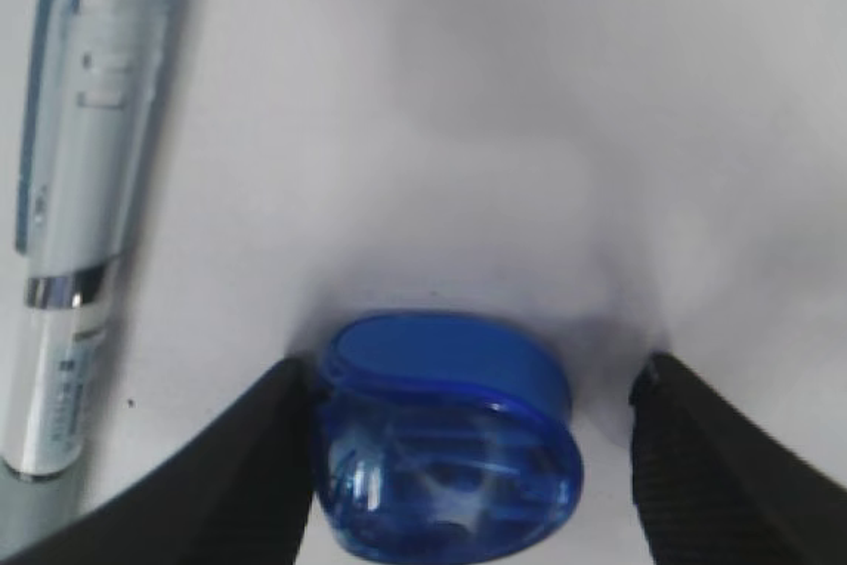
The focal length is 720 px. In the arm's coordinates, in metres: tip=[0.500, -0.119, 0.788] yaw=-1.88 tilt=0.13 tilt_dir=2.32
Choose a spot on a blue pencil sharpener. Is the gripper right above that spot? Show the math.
Blue pencil sharpener: pixel (445, 440)
Where the gripper would land: (469, 378)
Gap right in the picture ~ -0.002 m
Gap up in the picture ~ 0.008 m (measured parallel to the ground, though from here the point appears below the landing spot)
Picture right, in the arm's axes = (cos(yaw), sin(yaw)) = (cos(-1.88), sin(-1.88)) = (-0.304, -0.953)
Picture up, in the arm's axes = (-sin(yaw), cos(yaw)) = (0.953, -0.304)
Move = gap right * picture right + gap up * picture up = -0.002 * (-0.304, -0.953) + 0.008 * (0.953, -0.304) = (0.008, -0.001) m
New position = tip + move = (0.500, -0.119) + (0.008, -0.001) = (0.508, -0.120) m
Length of the move = sqrt(0.008**2 + (-0.001)**2) = 0.008 m
Lined up (within 0.02 m)? 0.008 < 0.02, so yes
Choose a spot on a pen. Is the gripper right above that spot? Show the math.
Pen: pixel (74, 240)
Where the gripper would land: (469, 378)
Gap right in the picture ~ -0.053 m
Gap up in the picture ~ 0.031 m
Picture right, in the arm's axes = (cos(yaw), sin(yaw)) = (cos(-1.88), sin(-1.88)) = (-0.304, -0.953)
Picture up, in the arm's axes = (-sin(yaw), cos(yaw)) = (0.953, -0.304)
Move = gap right * picture right + gap up * picture up = -0.053 * (-0.304, -0.953) + 0.031 * (0.953, -0.304) = (0.046, 0.041) m
New position = tip + move = (0.500, -0.119) + (0.046, 0.041) = (0.546, -0.078) m
Length of the move = sqrt(0.046**2 + 0.041**2) = 0.062 m
Lined up (within 0.02 m)? 0.062 >= 0.02, so no
